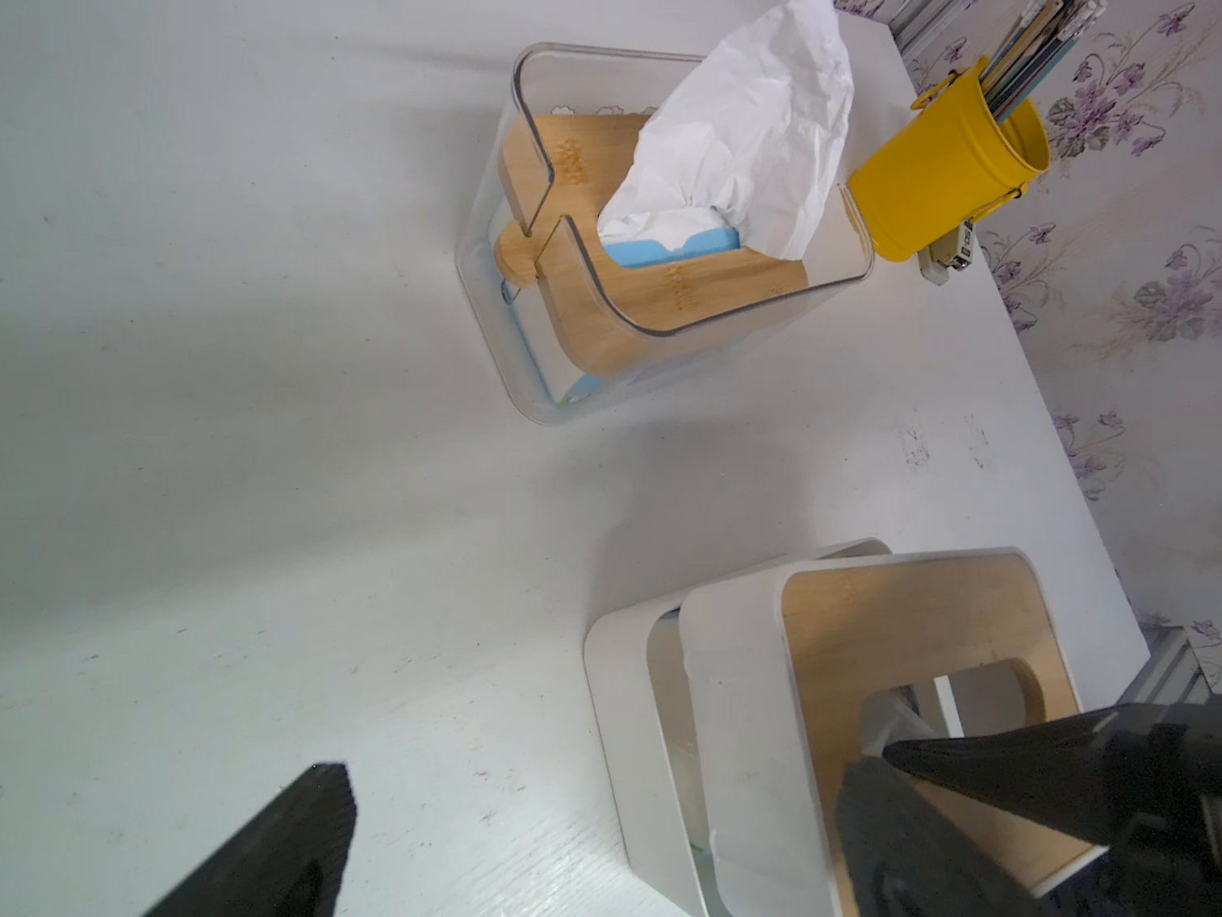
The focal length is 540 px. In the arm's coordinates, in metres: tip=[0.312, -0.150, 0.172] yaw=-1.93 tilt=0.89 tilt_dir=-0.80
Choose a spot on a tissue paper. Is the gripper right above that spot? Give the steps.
Tissue paper: pixel (741, 143)
Where the gripper would land: (425, 713)
Error right in the picture ≈ 0.107 m
Error up in the picture ≈ 0.244 m
Picture right, in the arm's axes = (cos(yaw), sin(yaw)) = (cos(-1.93), sin(-1.93)) = (-0.352, -0.936)
Picture up, in the arm's axes = (-sin(yaw), cos(yaw)) = (0.936, -0.352)
Move = error right × picture right + error up × picture up = 0.107 × (-0.352, -0.936) + 0.244 × (0.936, -0.352) = (0.191, -0.186) m
New position = tip + move = (0.312, -0.150) + (0.191, -0.186) = (0.503, -0.336) m
Length of the move = √(0.191² + (-0.186)²) = 0.267 m
Lined up (within 0.02 m)? 0.267 ≥ 0.02, so no
